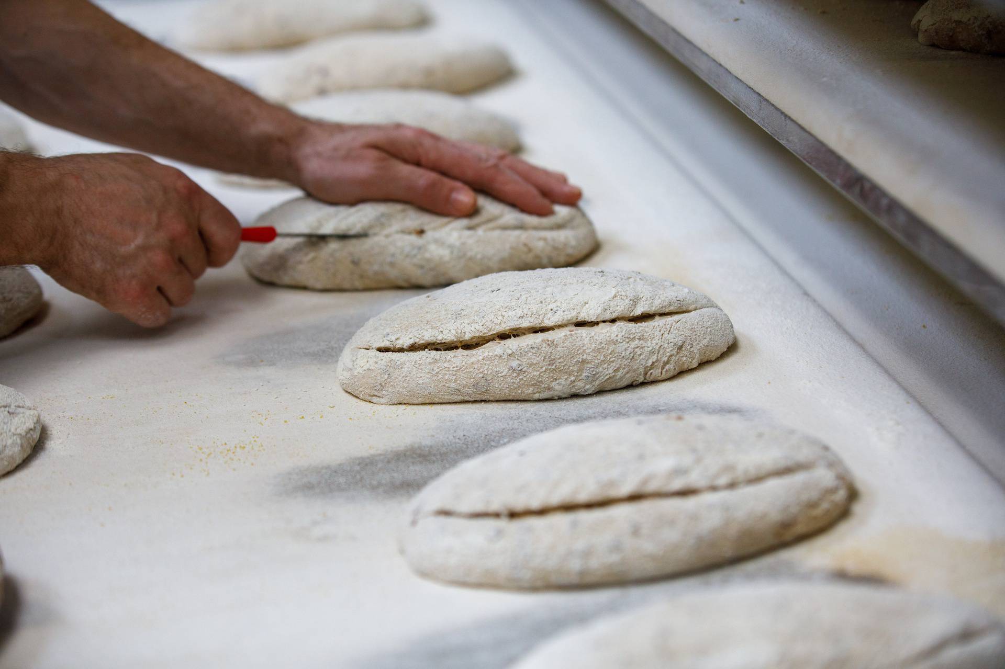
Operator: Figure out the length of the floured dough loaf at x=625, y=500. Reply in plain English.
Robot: Estimated 23.7 cm.
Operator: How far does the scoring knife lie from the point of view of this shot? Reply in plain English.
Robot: It's roughly 93.0 cm from the lens.
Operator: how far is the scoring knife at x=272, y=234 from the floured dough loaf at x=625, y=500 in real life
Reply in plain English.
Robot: Estimated: 38.9 cm.
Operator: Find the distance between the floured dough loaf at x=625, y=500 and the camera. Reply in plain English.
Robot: Somewhere near 66.6 cm.
